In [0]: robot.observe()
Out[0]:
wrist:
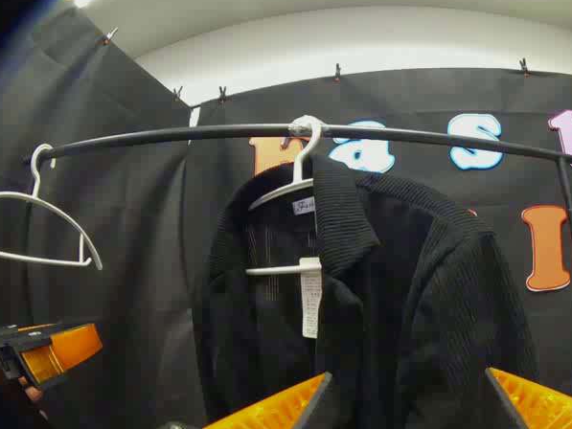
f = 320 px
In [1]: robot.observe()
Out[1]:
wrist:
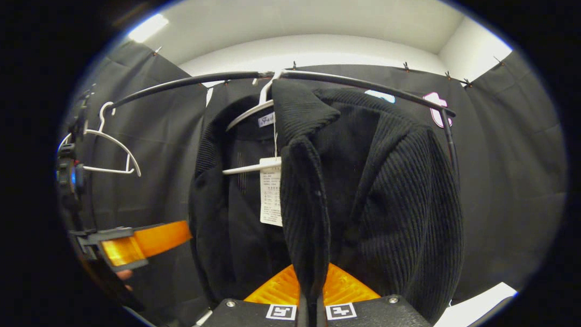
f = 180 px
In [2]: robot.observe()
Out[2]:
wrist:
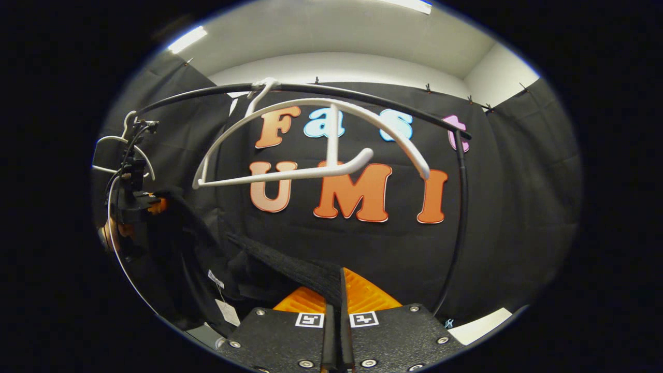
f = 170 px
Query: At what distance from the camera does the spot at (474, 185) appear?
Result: ~661 millimeters.
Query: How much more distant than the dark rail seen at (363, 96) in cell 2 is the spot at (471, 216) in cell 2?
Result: ~411 millimeters.
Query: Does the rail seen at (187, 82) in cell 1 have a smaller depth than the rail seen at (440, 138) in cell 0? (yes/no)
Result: Yes.
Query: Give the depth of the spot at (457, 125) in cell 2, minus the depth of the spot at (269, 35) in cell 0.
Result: -864 millimeters.
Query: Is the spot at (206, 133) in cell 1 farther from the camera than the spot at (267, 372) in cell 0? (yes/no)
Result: No.
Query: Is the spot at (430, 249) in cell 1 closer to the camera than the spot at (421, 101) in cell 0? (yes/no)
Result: Yes.
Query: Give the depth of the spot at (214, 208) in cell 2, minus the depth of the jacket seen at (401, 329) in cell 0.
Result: 689 millimeters.
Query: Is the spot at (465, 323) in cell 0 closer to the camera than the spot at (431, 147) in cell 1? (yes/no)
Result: No.
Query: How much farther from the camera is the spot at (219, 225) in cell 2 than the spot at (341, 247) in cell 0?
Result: 655 millimeters.
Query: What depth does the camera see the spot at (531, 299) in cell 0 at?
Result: ~667 millimeters.
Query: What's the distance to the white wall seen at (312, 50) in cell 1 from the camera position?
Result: ~1160 millimeters.
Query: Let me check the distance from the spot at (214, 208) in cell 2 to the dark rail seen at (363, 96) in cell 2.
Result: ~1115 millimeters.
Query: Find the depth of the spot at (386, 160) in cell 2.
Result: ~803 millimeters.
